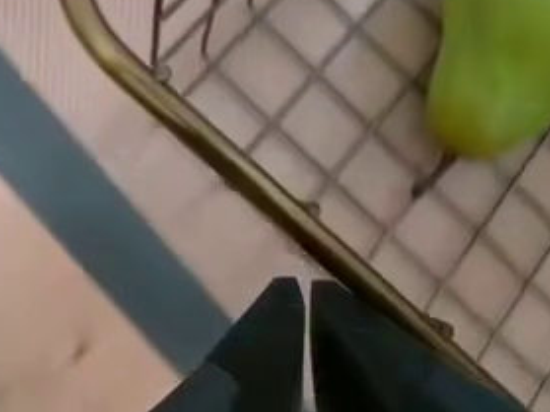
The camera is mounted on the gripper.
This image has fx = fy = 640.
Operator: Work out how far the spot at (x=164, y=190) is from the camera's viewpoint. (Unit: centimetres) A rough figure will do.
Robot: Approx. 21 centimetres
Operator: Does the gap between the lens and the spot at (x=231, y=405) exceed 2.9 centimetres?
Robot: Yes
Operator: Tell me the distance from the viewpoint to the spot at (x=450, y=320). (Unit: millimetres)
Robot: Approx. 239 millimetres
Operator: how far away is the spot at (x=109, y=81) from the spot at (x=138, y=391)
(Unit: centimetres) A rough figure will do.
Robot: Approx. 10 centimetres
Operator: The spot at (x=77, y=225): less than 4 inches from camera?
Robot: No
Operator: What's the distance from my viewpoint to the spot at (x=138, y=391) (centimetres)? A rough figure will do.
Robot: Approx. 20 centimetres
